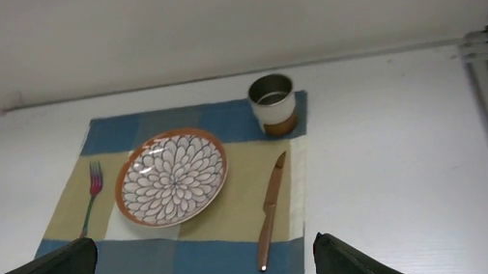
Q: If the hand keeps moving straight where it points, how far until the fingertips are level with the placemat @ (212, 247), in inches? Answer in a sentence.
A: The forward distance from the fingertips along the gripper's pointing direction to the placemat @ (212, 247) is 9.2 inches.
